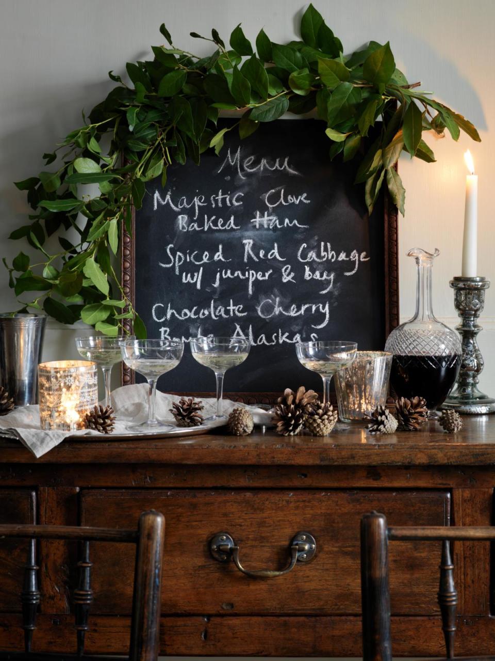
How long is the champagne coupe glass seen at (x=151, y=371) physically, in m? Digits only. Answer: 0.14
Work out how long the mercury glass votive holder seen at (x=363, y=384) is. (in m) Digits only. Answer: 0.13
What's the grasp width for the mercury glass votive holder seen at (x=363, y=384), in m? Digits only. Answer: 0.09
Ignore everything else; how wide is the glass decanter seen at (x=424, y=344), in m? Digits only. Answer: 0.13
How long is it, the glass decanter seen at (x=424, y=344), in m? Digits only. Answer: 0.27
